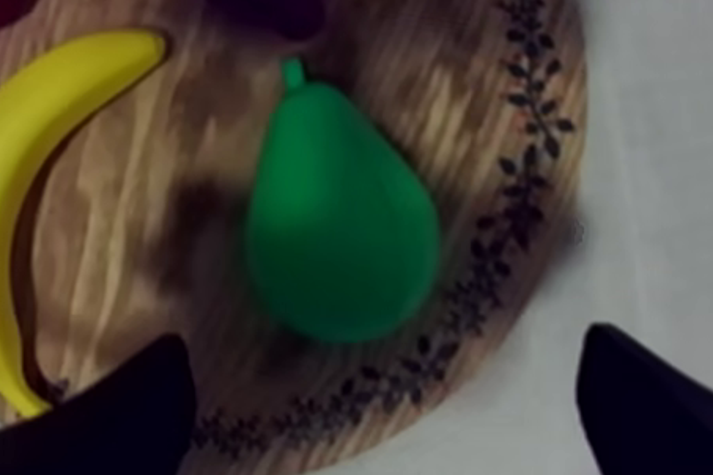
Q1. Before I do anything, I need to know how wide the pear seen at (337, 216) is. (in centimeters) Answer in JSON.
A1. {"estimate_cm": 5.9}

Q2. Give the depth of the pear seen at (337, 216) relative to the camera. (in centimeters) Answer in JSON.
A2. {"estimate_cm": 17.1}

